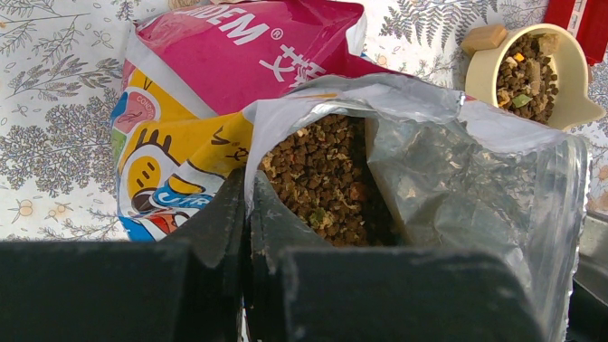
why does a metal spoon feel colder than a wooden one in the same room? metal conducts heat away from your hand faster than wood does, so it feels colder even at the same temperature.
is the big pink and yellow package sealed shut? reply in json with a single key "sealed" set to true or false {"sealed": false}
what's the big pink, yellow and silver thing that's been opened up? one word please bag
Tell me the gap between the fingertips and the cream round bowl at [480, 78]. Measure in mm. A rough figure will do. ~364 millimeters.
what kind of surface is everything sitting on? it's all on a white surface with a printed pattern of leaves and plants.
